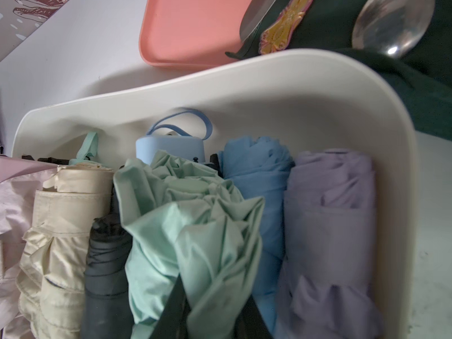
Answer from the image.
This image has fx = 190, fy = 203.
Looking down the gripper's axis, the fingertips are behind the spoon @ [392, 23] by 89 mm.
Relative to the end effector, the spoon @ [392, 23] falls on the right.
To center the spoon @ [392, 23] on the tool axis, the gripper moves 120 mm to the right and 111 mm up.
